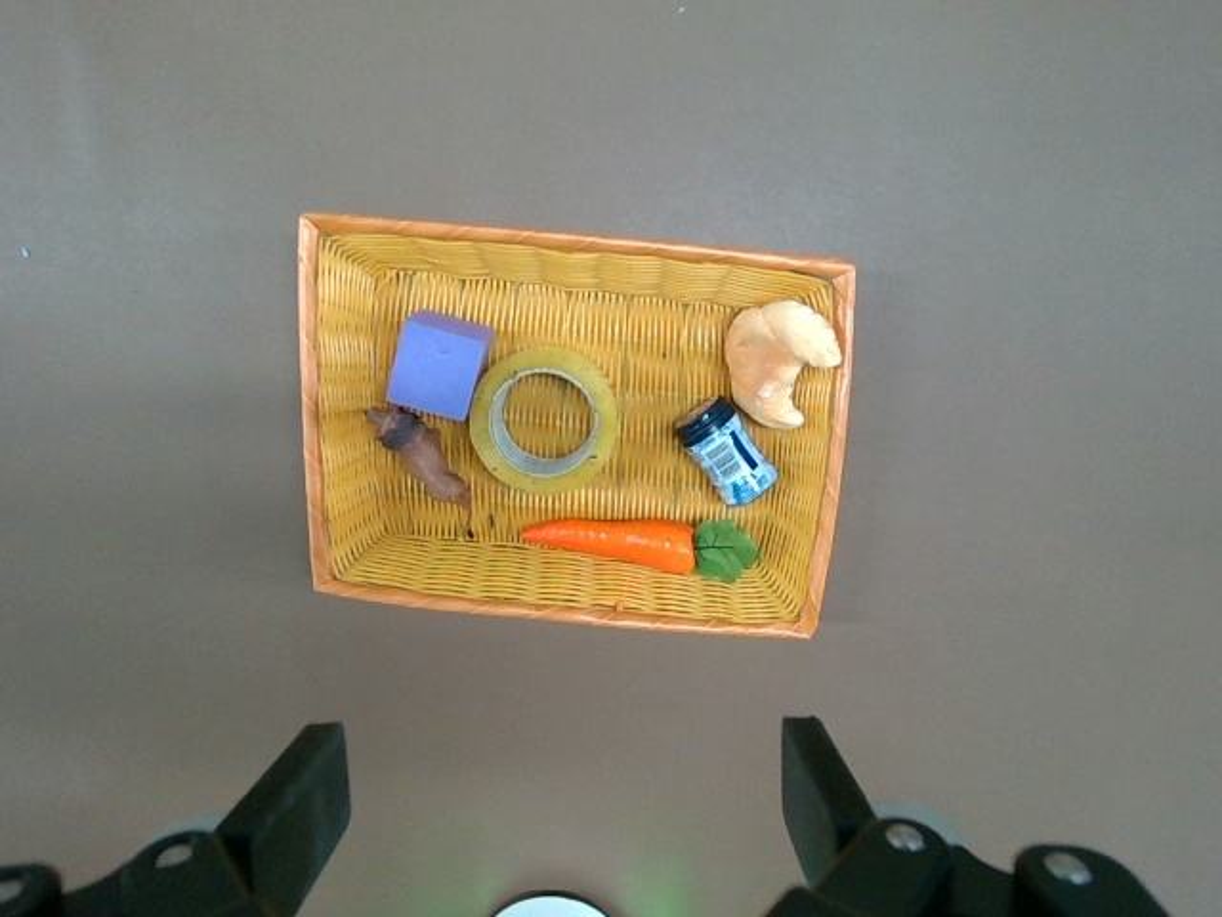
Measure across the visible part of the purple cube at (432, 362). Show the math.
True span ≈ 5.8 cm
Opposite edges: (398, 353), (477, 375)
Span in pixels = √((477 - 398)² + (375 - 353)²) = 82 px
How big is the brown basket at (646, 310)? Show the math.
True span ≈ 39.5 cm
Opposite edges: (304, 405), (842, 451)
Span in pixels = √((842 - 304)² + (451 - 405)²) = 540 px
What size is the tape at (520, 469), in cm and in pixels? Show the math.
True span ≈ 11.1 cm
Opposite edges: (470, 421), (617, 421)
Span in pixels = 617 - 470 = 147 px
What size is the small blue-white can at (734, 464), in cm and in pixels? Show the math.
True span ≈ 8.2 cm
Opposite edges: (697, 409), (757, 498)
Span in pixels = √((757 - 697)² + (498 - 409)²) = 107 px
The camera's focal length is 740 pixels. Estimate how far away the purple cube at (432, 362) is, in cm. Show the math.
Distance from the camera = focal length × true span / span in pixels = 740 × 5.8 / 82 = 52.3 cm
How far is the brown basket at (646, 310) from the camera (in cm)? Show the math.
Distance from the camera = focal length × true span / span in pixels = 740 × 39.5 / 540 = 54.1 cm
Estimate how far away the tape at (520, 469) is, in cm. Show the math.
Distance from the camera = focal length × true span / span in pixels = 740 × 11.1 / 147 = 55.9 cm
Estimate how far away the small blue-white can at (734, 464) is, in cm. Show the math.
Distance from the camera = focal length × true span / span in pixels = 740 × 8.2 / 107 = 56.7 cm
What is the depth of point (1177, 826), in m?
0.661
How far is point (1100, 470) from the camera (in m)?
0.600
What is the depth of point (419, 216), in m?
0.573
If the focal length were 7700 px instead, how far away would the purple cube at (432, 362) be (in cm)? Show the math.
Distance from the camera = focal length × true span / span in pixels = 7700 × 5.8 / 82 = 544.6 cm
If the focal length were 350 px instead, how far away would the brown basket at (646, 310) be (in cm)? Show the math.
Distance from the camera = focal length × true span / span in pixels = 350 × 39.5 / 540 = 25.6 cm
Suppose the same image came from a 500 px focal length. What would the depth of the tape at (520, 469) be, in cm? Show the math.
Distance from the camera = focal length × true span / span in pixels = 500 × 11.1 / 147 = 37.8 cm
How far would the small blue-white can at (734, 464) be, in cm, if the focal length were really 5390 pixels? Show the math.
Distance from the camera = focal length × true span / span in pixels = 5390 × 8.2 / 107 = 413.1 cm
